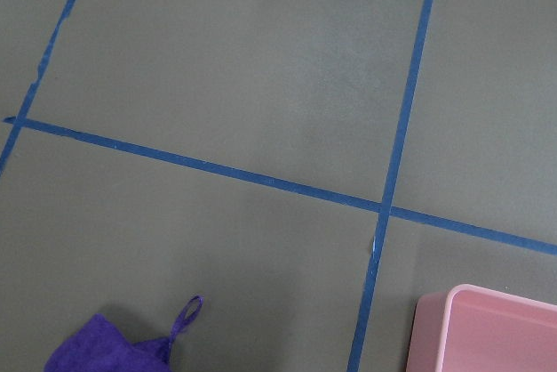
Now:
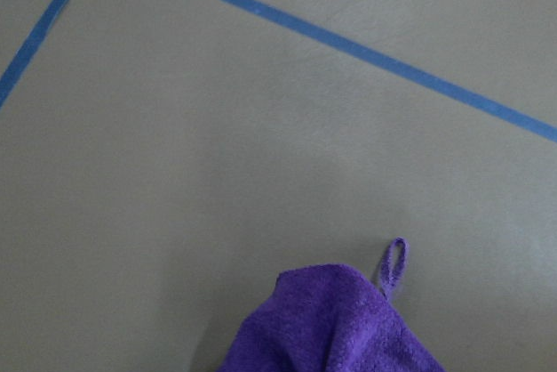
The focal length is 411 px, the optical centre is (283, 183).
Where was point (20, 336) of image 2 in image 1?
[0, 360]
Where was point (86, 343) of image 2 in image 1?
[33, 360]
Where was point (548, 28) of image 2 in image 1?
[310, 119]
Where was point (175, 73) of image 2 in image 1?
[70, 195]
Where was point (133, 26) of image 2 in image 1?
[44, 170]
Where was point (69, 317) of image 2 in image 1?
[23, 346]
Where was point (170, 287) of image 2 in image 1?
[75, 323]
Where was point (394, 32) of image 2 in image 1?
[204, 143]
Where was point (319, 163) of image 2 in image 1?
[158, 237]
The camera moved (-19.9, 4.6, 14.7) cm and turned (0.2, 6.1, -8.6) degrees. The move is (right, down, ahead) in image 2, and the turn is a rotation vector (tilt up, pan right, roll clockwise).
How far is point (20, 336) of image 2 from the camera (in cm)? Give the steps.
Same point in image 1: (0, 360)
Lens distortion: small
Without the rotation = (0, 360) rotated by (-0.2, -6.1, 8.6) degrees = (-97, 326)
Shift in x = -97 - 20 = -117 px
Pixels from centre = -97 - 283 = -380 px
Depth = (focal length * move right - pixels from centre * move ahead) / shift = (411 * (-19.9) - (-380) * 14.7) / (-117) = (-8178.9 - (-5586)) / (-117) = -2592.9 / (-117) = 22.2 cm
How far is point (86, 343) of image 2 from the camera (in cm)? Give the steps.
Same point in image 1: (33, 360)
Lens distortion: small
Without the rotation = (33, 360) rotated by (-0.2, -6.1, 8.6) degrees = (-58, 330)
Shift in x = -58 - 86 = -144 px
Pixels from centre = -58 - 283 = -341 px
Depth = (focal length * move right - pixels from centre * move ahead) / shift = (411 * (-19.9) - (-341) * 14.7) / (-144) = (-8178.9 - (-5012.7)) / (-144) = -3166.2 / (-144) = 22.0 cm
